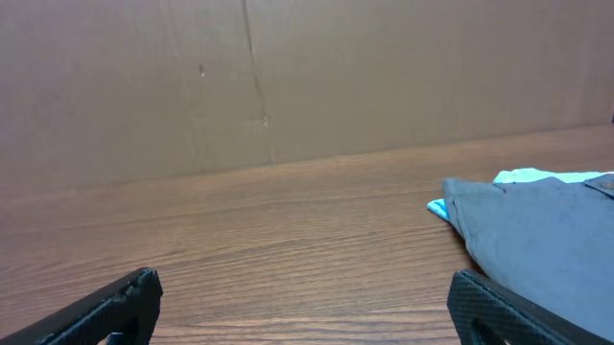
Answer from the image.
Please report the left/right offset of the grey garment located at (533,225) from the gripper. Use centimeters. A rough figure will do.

Just about 23 cm right.

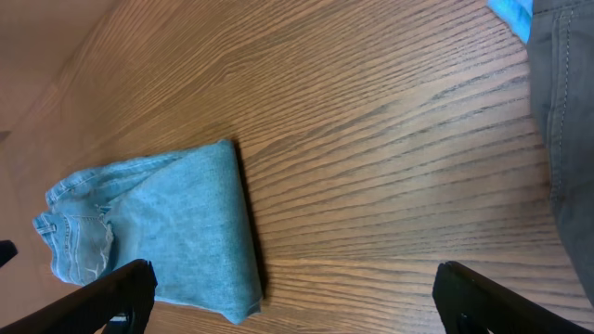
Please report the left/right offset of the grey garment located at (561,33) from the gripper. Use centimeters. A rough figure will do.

Just about 13 cm right.

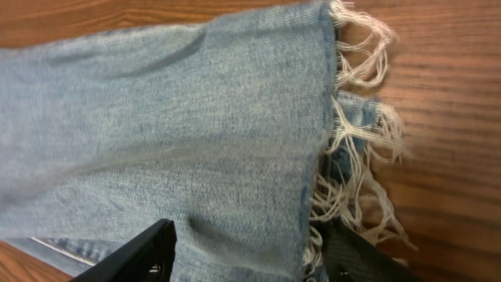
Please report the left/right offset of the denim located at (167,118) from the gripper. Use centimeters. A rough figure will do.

Just about 5 cm left.

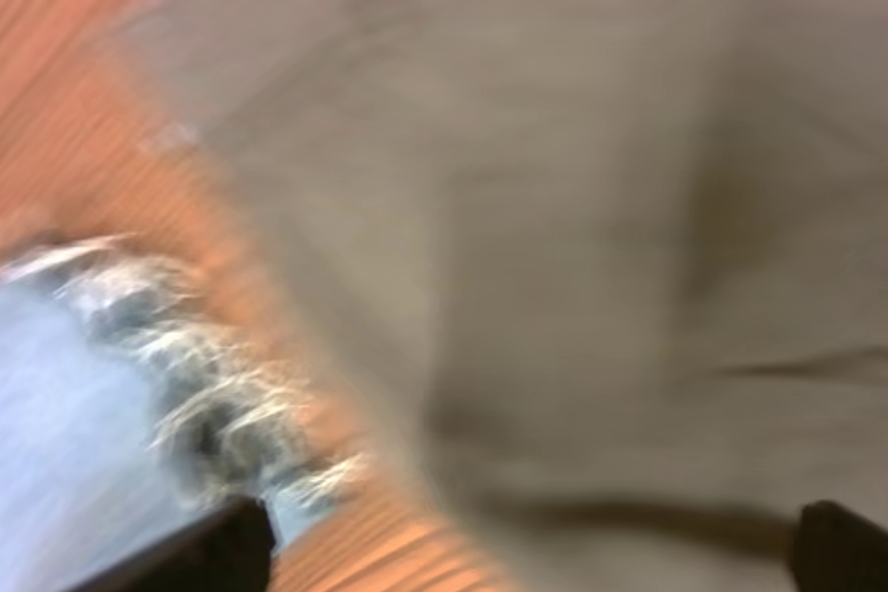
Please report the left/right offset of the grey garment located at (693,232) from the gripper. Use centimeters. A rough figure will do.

Just about 5 cm right.

